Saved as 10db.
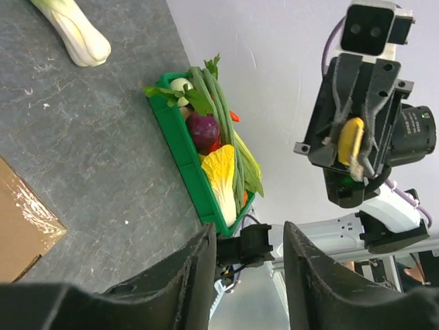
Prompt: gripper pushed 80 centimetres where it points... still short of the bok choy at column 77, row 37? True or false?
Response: false

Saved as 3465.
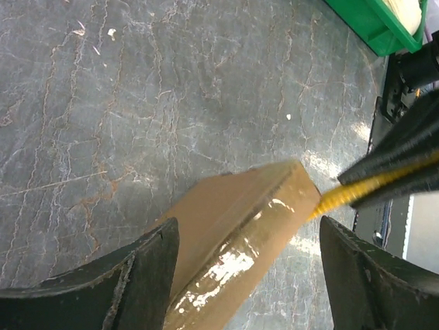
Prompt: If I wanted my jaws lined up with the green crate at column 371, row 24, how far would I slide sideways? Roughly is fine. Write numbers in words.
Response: eighteen centimetres to the right

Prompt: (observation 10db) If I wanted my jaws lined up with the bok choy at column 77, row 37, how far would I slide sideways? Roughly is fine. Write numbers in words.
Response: twenty-five centimetres to the left

